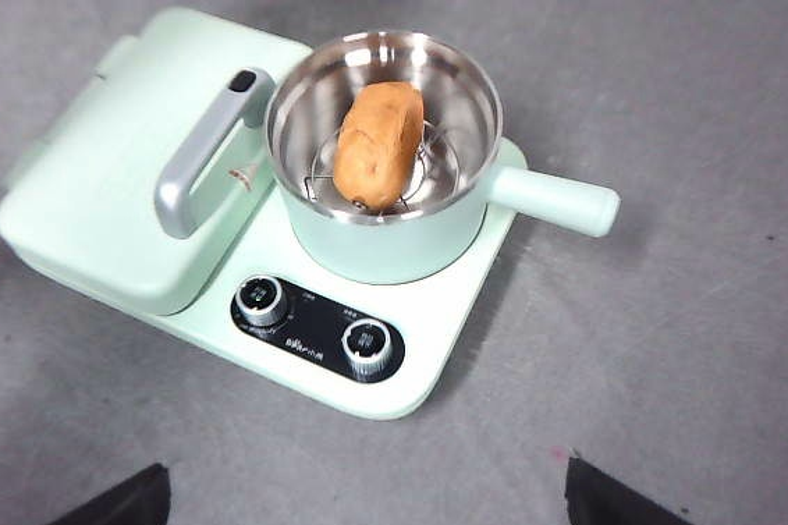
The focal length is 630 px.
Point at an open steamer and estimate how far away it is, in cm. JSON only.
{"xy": [384, 155], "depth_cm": 40.7}
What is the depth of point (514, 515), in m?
0.440
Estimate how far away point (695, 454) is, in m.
0.448
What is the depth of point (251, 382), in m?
0.494
